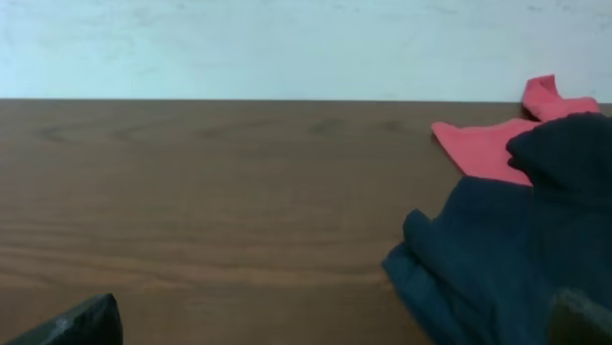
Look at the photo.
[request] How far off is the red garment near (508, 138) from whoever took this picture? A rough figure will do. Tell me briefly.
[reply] The red garment near (508, 138) sits 50 cm from the camera.
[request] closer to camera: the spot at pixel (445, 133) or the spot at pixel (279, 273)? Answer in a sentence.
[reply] For the spot at pixel (445, 133) versus the spot at pixel (279, 273), closer to the camera is the spot at pixel (279, 273).
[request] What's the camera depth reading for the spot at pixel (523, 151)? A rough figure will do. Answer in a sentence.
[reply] The scene depth at the spot at pixel (523, 151) is 45 cm.
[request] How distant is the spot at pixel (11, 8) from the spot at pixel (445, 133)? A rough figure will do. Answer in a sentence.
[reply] A string stretched from the spot at pixel (445, 133) to the spot at pixel (11, 8) would measure 56 cm.
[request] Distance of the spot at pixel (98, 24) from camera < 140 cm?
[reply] yes
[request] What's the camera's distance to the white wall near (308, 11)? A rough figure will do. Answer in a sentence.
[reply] The white wall near (308, 11) lies at roughly 54 cm from the camera.
